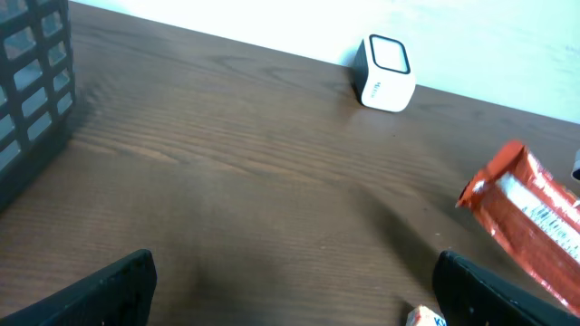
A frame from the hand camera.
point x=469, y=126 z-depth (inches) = 22.3
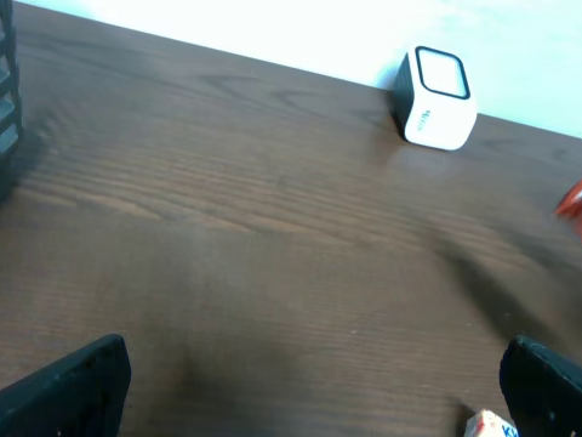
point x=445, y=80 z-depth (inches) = 19.3
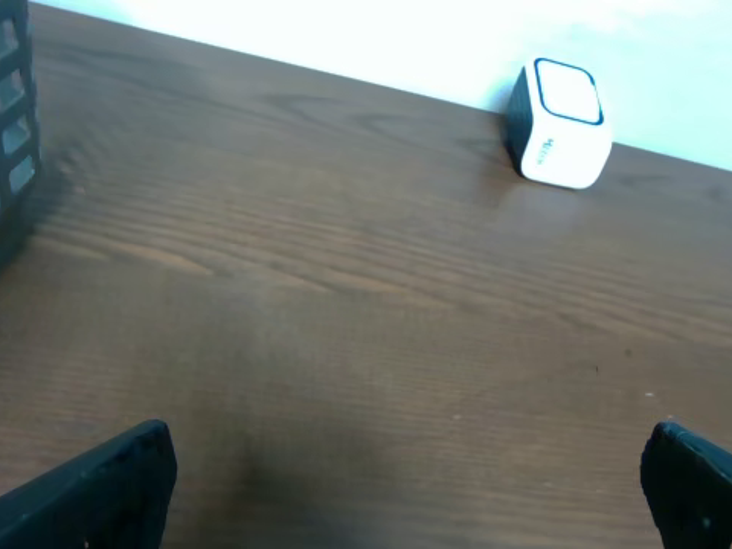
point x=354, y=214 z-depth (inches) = 15.4
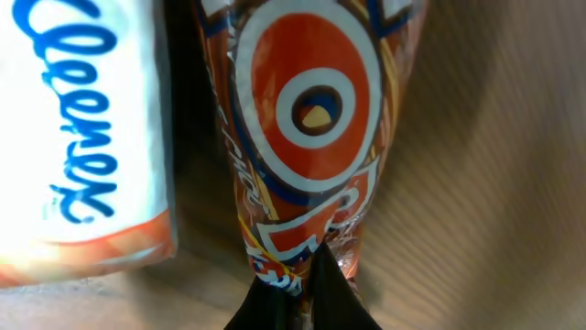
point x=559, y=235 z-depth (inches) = 6.9
